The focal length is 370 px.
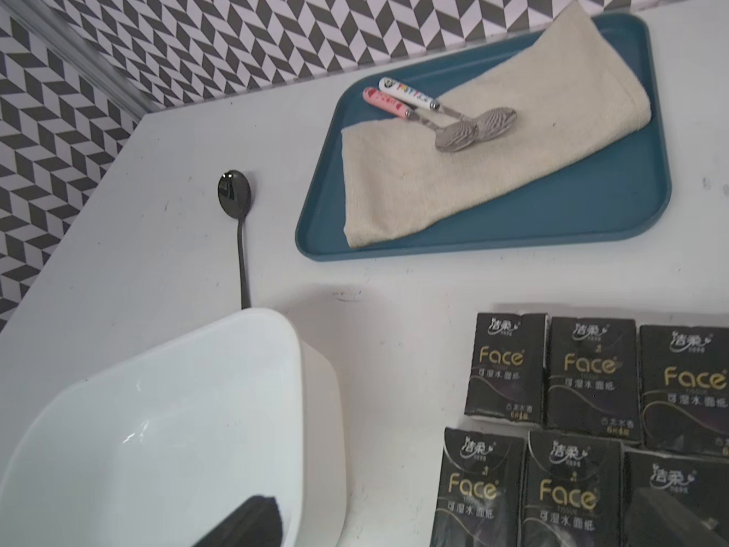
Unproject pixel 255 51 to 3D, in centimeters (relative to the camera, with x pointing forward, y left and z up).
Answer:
(52.3, 13.4, 26.8)

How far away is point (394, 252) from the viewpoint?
0.29m

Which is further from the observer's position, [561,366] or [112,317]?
[112,317]

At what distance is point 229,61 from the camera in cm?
55.2

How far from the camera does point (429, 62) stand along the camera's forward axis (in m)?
0.37

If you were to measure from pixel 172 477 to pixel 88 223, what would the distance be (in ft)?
1.40

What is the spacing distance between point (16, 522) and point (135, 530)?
0.07 meters

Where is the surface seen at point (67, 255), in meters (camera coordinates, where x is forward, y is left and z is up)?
(0.564, 0.386, 0.019)

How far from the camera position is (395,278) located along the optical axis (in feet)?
0.94

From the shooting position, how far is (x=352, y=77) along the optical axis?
1.489 ft

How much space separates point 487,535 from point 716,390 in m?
0.13

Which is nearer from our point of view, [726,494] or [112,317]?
[726,494]

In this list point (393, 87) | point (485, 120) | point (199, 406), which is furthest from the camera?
point (393, 87)

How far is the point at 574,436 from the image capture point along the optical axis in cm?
16.4

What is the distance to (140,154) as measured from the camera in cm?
61.5

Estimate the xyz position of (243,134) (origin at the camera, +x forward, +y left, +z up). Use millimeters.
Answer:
(498, 144, 160)

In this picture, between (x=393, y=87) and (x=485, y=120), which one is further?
(x=393, y=87)

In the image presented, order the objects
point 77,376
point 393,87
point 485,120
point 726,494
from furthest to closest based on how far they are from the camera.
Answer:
point 77,376, point 393,87, point 485,120, point 726,494

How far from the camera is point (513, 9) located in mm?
367

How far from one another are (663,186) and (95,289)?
573 mm

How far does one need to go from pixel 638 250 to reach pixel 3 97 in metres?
0.82

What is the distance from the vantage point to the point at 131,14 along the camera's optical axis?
54.8 centimetres

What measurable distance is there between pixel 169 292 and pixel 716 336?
1.485 ft
